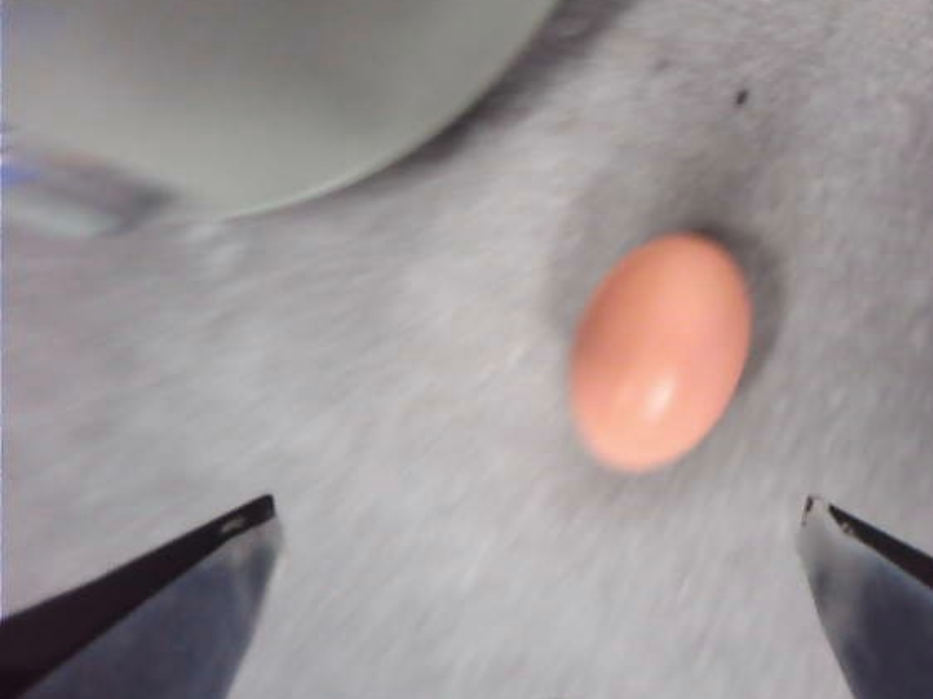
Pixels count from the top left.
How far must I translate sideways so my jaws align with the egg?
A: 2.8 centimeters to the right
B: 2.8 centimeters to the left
A: 2.8 centimeters to the right

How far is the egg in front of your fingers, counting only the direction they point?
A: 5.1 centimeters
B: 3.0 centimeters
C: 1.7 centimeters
A: 5.1 centimeters

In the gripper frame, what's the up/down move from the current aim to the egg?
1.3 centimeters up

